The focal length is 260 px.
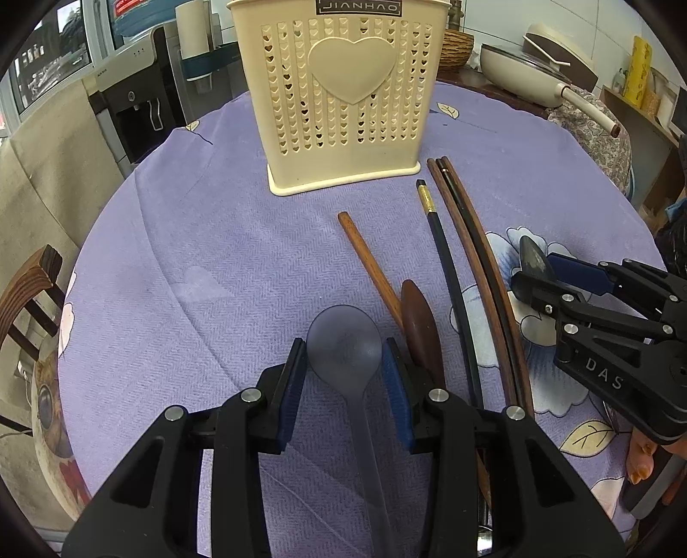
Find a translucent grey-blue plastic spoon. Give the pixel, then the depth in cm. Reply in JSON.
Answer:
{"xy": [346, 344], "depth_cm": 12.2}

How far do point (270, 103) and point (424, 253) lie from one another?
139 millimetres

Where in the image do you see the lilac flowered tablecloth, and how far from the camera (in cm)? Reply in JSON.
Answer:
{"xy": [215, 258], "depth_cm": 16.5}

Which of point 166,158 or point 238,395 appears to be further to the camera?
point 166,158

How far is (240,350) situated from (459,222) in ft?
0.543

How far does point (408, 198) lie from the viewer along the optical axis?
194 millimetres

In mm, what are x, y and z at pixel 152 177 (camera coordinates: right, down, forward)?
(-226, -118, 237)

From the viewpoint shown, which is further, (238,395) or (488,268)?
(488,268)

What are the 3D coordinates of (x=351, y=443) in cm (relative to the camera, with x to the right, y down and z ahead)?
(0.4, 7.5, 10.3)

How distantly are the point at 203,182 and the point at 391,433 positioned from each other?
10.05 inches

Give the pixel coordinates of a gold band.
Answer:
(427, 199)

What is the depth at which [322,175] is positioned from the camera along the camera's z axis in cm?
19.8

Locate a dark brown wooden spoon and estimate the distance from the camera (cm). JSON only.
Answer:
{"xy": [419, 326], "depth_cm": 11.4}

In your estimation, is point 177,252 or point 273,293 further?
point 177,252

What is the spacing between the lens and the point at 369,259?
156 mm

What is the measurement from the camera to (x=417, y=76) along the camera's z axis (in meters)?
0.139

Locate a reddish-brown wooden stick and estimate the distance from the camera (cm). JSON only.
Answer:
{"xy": [369, 268], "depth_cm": 15.3}

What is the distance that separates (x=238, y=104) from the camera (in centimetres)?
33.8

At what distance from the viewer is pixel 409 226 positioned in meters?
0.176

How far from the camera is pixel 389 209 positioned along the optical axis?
18.7 cm

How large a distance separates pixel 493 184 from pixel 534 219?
52mm

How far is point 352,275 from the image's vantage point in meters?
0.155
